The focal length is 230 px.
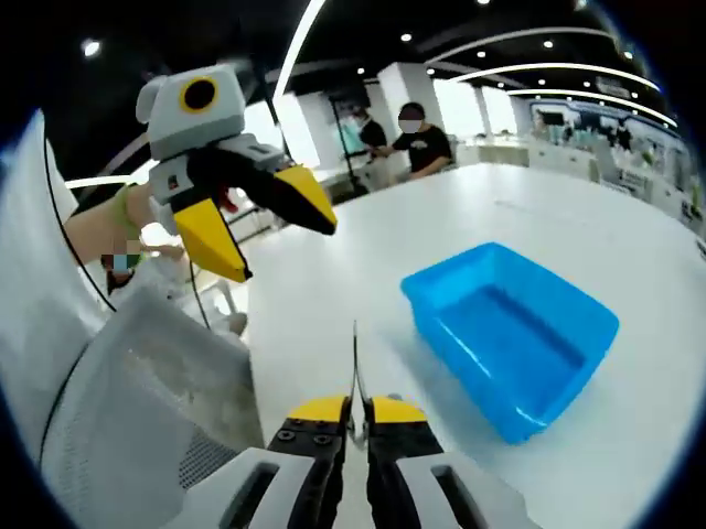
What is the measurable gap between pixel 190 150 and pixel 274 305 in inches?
10.26

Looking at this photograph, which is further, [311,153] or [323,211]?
[311,153]

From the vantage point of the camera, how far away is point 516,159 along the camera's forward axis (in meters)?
2.297

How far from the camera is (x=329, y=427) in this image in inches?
2.82

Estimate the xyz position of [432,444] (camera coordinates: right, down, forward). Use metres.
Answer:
(0.025, 0.052, 0.059)

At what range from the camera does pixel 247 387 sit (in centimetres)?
22.8

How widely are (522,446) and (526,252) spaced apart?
0.889 feet

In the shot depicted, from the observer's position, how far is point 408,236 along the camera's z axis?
1.362 feet

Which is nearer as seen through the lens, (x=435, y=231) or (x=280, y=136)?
(x=435, y=231)

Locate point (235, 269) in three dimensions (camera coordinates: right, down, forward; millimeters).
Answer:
(-45, -5, 79)

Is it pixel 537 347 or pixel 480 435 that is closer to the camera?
pixel 480 435

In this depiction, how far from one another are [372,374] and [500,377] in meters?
0.111

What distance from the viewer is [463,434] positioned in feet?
0.413

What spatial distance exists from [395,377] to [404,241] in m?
0.267

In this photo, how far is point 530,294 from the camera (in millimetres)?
182

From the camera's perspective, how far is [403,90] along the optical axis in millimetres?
2755

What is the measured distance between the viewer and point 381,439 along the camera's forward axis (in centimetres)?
6.5

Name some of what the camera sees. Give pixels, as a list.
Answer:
- tweezers (355, 370)
